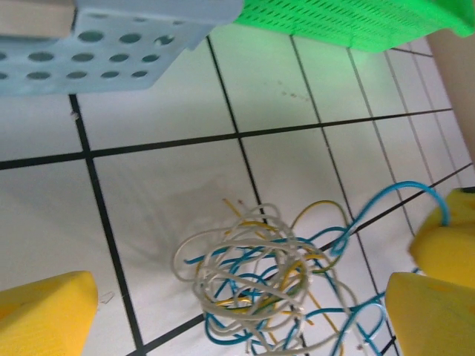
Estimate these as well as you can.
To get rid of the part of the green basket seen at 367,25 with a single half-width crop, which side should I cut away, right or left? right
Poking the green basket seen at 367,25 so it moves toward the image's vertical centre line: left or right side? right
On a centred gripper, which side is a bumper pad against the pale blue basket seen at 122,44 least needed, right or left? right
